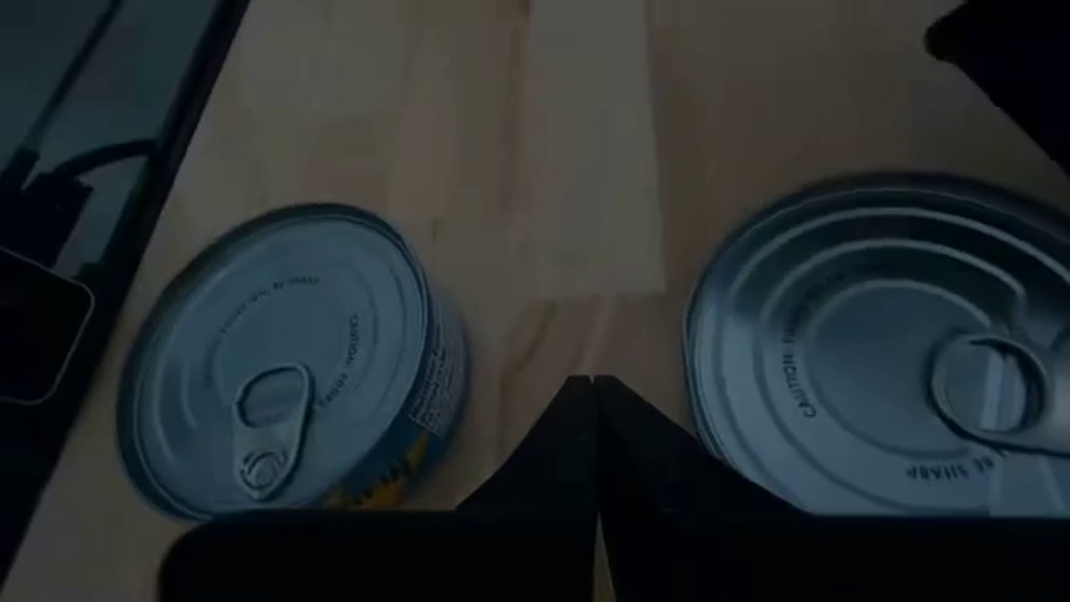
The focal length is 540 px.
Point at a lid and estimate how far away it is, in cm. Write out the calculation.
Location: (273, 365)
Opposite edges: (145, 492), (400, 237)
Span in the image = sqrt((400 - 145)^2 + (492 - 237)^2) = 361 px
Real span ≈ 8.4 cm
Depth = focal length * real span / span in the image = 540 * 8.4 / 361 = 12.6 cm
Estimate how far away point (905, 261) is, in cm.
13.5
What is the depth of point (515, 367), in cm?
15.3
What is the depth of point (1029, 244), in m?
0.128
